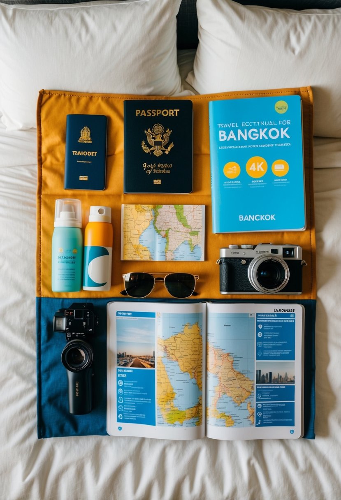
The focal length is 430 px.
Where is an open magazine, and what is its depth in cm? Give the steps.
Pixel: (204, 370)
Opposite edges: (108, 369), (302, 372)
Apparent size = √((302 - 108)² + (372 - 369)²) = 194 px
Actual size ≈ 27.1 cm
Depth = focal length × actual size / apparent size = 430 × 27.1 / 194 = 60.1 cm
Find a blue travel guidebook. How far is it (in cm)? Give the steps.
Pixel: (257, 164)
Opposite edges: (255, 97), (258, 230)
Apparent size = √((258 - 255)² + (230 - 97)²) = 133 px
Actual size ≈ 18.8 cm
Depth = focal length × actual size / apparent size = 430 × 18.8 / 133 = 60.8 cm
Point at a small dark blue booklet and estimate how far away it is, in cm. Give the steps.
Pixel: (158, 146)
Opposite edges: (157, 192), (158, 99)
Apparent size = √((158 - 157)² + (192 - 99)²) = 93 px
Actual size ≈ 13.4 cm
Depth = focal length × actual size / apparent size = 430 × 13.4 / 93 = 62.0 cm
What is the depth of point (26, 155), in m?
0.64
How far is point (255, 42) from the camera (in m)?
0.58
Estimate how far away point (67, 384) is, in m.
0.61
